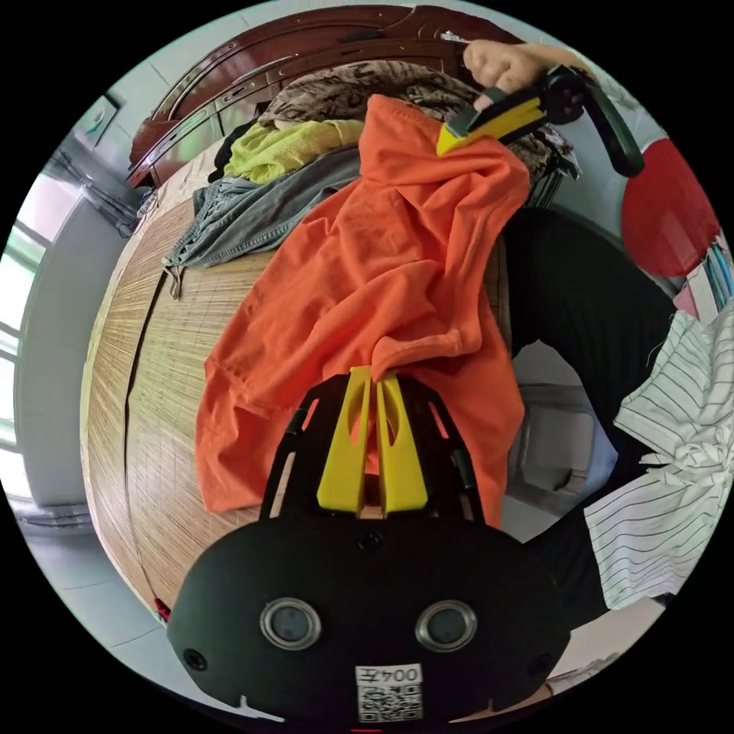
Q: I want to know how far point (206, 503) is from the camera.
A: It's 25.0 centimetres away.
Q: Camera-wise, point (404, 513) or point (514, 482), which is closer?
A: Point (404, 513) is closer.
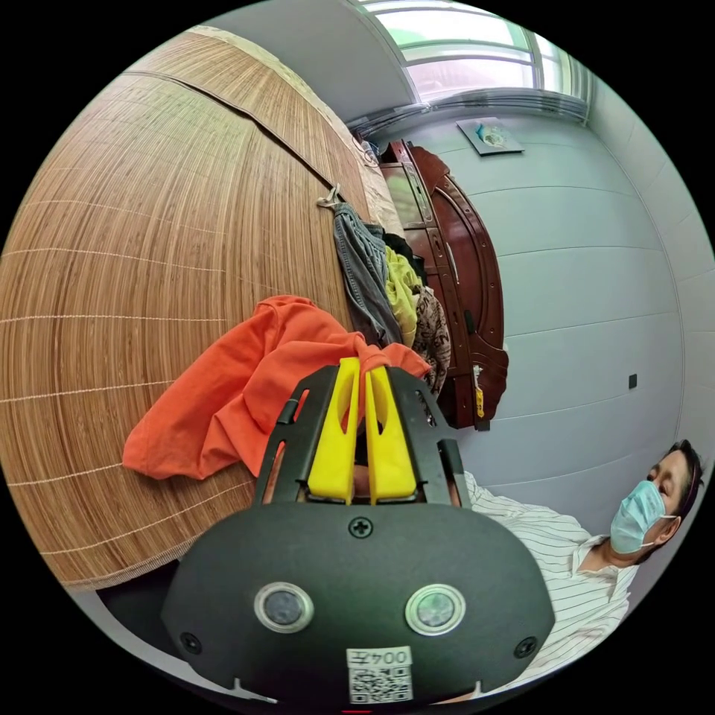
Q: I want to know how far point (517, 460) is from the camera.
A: It's 126.4 centimetres away.
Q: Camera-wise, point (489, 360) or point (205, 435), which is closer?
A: Point (205, 435) is closer.
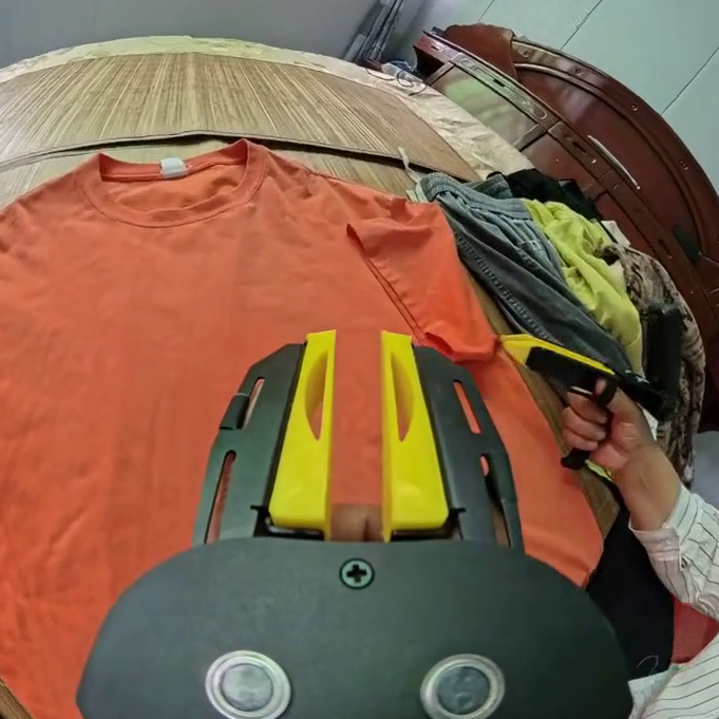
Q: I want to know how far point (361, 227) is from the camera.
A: It's 35.7 centimetres away.
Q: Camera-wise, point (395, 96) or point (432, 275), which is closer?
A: Point (432, 275) is closer.
